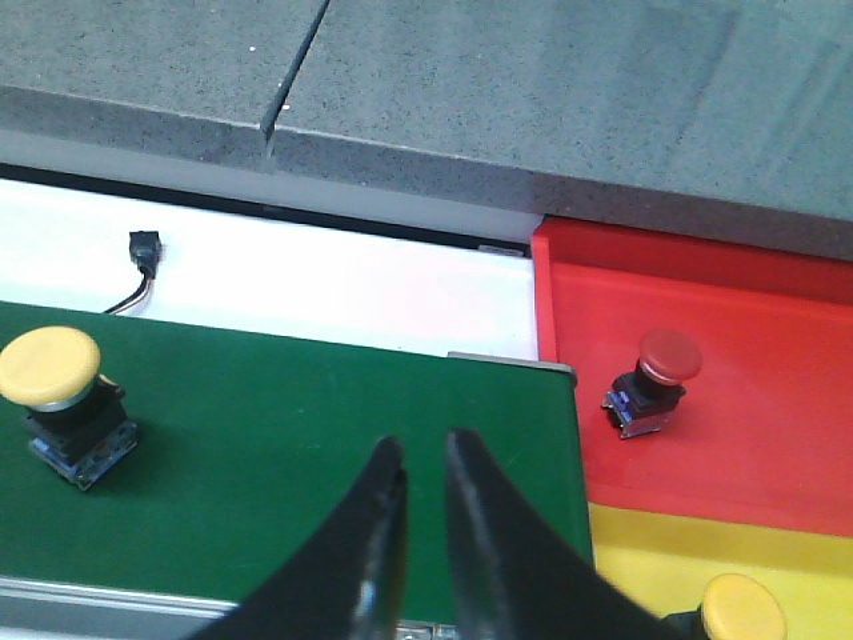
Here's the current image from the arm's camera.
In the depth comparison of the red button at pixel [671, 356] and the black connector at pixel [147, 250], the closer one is the red button.
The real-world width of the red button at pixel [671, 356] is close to 3.6 cm.
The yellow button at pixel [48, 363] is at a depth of 26.2 cm.
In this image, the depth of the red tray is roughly 45.0 cm.
